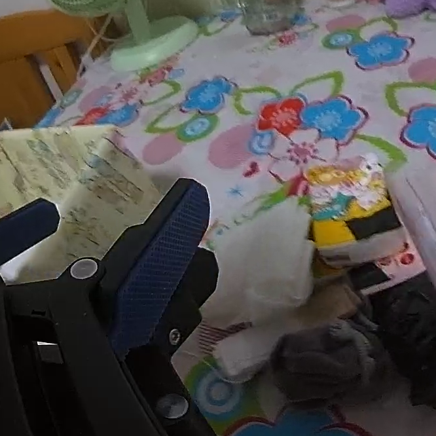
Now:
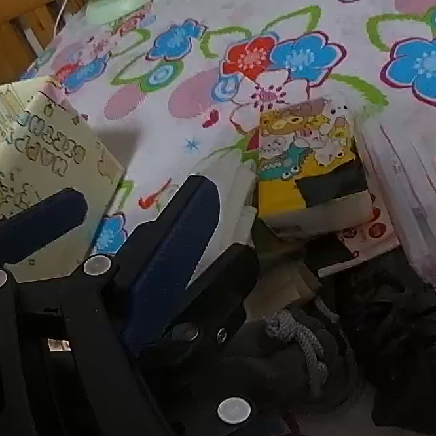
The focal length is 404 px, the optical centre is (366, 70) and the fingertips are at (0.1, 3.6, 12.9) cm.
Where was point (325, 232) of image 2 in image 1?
[367, 260]
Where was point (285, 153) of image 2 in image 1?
[333, 200]
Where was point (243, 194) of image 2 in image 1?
[303, 231]
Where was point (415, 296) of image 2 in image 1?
out of view
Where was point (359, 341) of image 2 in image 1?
[395, 343]
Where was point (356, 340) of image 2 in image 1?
[392, 343]
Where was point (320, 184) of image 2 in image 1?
[365, 224]
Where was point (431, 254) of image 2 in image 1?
out of view
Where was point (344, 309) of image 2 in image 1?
[382, 320]
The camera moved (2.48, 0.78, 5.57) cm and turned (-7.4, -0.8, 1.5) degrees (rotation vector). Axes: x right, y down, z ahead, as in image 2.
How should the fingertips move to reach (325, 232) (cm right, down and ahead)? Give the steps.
Match in image 1: (367, 260)
Lens distortion: large, but it has little effect on this depth
Without the rotation = (367, 260) rotated by (7.4, 0.8, -1.5) degrees = (377, 199)
Shift in x = 377 - 325 = 52 px
Pixels from centre = 377 - 366 = 11 px
Depth = (focal length * move right - pixels from centre * move ahead) / shift = (404 * 2.48 - 11 * 5.57) / 52 = (1001.92 - 61.27) / 52 = 940.65 / 52 = 18.1 cm
Right of the camera ~ -1.9 cm
Down from the camera ~ 7.7 cm
Offset = (right, down, depth) - fingertips = (-1.9, 7.7, 18.1) - (0.1, 3.6, 12.9) = (-2.0, 4.1, 5.2) cm
Between the fingers? no
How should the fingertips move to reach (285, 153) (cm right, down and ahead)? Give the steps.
Match in image 1: (333, 200)
Lens distortion: small
Without the rotation = (333, 200) rotated by (7.4, 0.8, -1.5) degrees = (342, 145)
Shift in x = 342 - 285 = 57 px
Pixels from centre = 342 - 366 = -24 px
Depth = (focal length * move right - pixels from centre * move ahead) / shift = (404 * 2.48 - (-24) * 5.57) / 57 = (1001.92 - (-133.68)) / 57 = 1135.6 / 57 = 19.9 cm
Right of the camera ~ -4.1 cm
Down from the camera ~ 4.2 cm
Offset = (right, down, depth) - fingertips = (-4.1, 4.2, 19.9) - (0.1, 3.6, 12.9) = (-4.2, 0.6, 7.0) cm
Between the fingers? no
